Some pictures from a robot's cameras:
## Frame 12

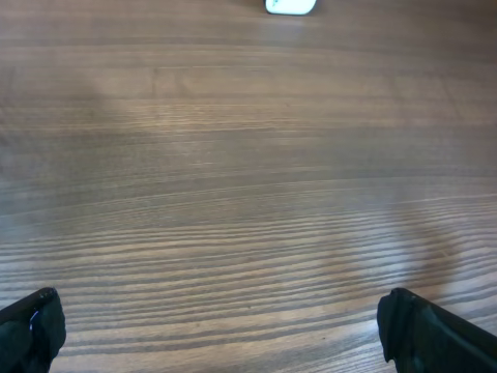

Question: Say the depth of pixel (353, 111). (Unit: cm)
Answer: 49.8 centimetres

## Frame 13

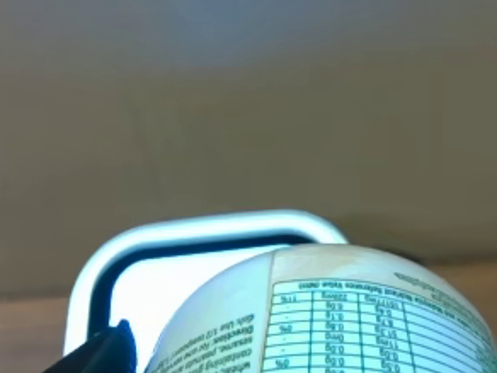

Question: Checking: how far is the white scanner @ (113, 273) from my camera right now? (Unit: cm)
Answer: 19.5 centimetres

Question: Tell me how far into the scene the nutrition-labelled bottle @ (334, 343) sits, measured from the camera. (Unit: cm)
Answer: 7.1 centimetres

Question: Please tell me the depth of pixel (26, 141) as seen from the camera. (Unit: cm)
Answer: 23.4 centimetres

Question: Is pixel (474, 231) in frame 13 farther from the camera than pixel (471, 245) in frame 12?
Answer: No

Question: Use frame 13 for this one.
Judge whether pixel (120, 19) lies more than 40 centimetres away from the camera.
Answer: No

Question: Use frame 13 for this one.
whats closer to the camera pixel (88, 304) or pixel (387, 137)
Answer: Pixel (88, 304)

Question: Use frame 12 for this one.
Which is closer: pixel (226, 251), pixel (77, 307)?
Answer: Pixel (77, 307)

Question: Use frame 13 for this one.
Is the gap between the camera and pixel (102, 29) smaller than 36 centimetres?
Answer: Yes

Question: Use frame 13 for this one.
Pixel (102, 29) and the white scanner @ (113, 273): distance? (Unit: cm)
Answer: 8.4 centimetres

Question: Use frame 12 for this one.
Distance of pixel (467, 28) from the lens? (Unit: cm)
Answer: 69.5 centimetres

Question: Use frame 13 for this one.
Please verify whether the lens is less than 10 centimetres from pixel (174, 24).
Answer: No

